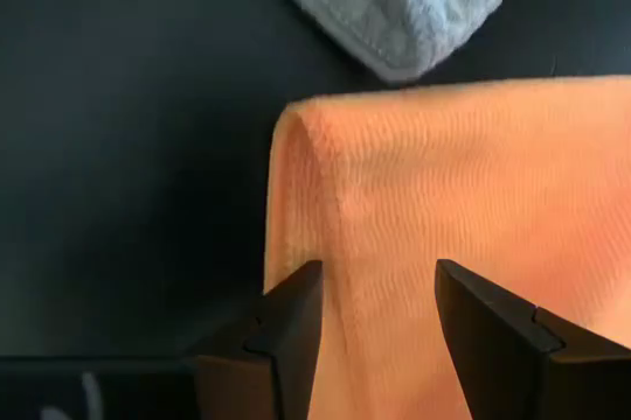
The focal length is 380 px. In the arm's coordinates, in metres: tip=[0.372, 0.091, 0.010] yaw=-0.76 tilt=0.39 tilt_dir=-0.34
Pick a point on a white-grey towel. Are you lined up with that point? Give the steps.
White-grey towel: at (402, 34)
Where the gripper would land: (378, 276)
Offset right in the image ≈ -0.003 m
Offset up in the image ≈ 0.062 m
Image right, in the arm's axes = (cos(yaw), sin(yaw)) = (cos(-0.76), sin(-0.76)) = (0.725, -0.689)
Image up, in the arm's axes = (-sin(yaw), cos(yaw)) = (0.689, 0.725)
Move = offset right × image right + offset up × image up = -0.003 × (0.725, -0.689) + 0.062 × (0.689, 0.725) = (0.041, 0.047) m
New position = tip + move = (0.372, 0.091) + (0.041, 0.047) = (0.413, 0.138) m
Distance to move = √(0.041² + 0.047²) = 0.062 m
Lined up (within 0.02 m)? 0.062 ≥ 0.02, so no
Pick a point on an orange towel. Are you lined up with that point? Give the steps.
Orange towel: at (536, 180)
Where the gripper would land: (378, 276)
Offset right in the image ≈ 0.057 m
Offset up in the image ≈ 0.027 m
Image right, in the arm's axes = (cos(yaw), sin(yaw)) = (cos(-0.76), sin(-0.76)) = (0.725, -0.689)
Image up, in the arm's axes = (-sin(yaw), cos(yaw)) = (0.689, 0.725)
Move = offset right × image right + offset up × image up = 0.057 × (0.725, -0.689) + 0.027 × (0.689, 0.725) = (0.060, -0.020) m
New position = tip + move = (0.372, 0.091) + (0.060, -0.020) = (0.432, 0.071) m
Distance to move = √(0.060² + (-0.020)²) = 0.063 m
Lined up (within 0.02 m)? 0.063 ≥ 0.02, so no
